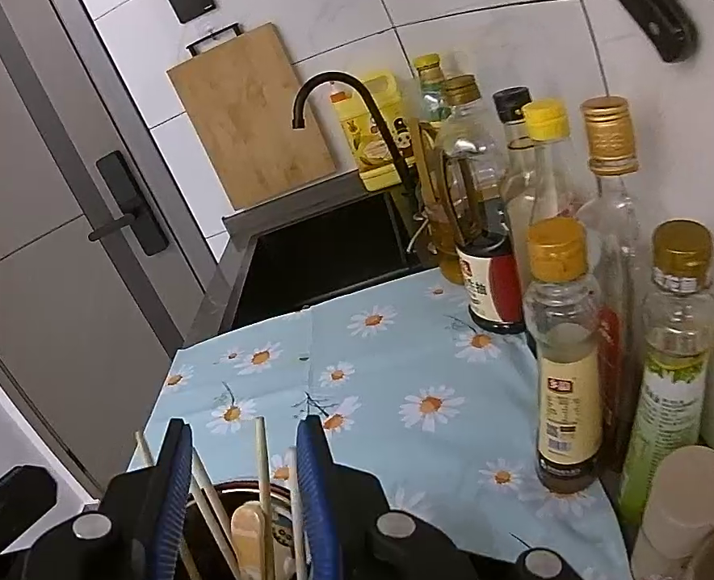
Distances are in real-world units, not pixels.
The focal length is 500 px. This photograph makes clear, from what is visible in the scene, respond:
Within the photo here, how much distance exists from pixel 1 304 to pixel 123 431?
59.2cm

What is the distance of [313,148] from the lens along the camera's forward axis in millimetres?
1063

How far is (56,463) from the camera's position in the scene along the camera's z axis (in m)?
1.516

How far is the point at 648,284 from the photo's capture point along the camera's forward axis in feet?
0.811

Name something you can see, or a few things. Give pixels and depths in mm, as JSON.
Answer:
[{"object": "wooden spoon", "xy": [250, 535], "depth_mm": 205}]

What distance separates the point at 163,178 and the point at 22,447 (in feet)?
3.735

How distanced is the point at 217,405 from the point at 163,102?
29.88 inches

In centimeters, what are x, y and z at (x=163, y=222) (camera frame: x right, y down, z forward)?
(-47.1, -17.1, 114.9)

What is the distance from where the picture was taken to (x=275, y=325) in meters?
0.701

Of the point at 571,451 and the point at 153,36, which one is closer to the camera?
the point at 571,451

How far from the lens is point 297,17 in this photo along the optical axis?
941 millimetres

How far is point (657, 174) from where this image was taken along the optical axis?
25.0 centimetres

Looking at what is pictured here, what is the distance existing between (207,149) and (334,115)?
0.294 m

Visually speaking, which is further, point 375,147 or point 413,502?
point 375,147

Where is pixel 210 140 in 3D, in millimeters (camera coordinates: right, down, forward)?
(-314, -335, 1035)

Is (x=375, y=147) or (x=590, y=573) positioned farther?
(x=375, y=147)

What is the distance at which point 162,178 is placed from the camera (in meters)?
1.095

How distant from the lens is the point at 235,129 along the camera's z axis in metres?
1.029
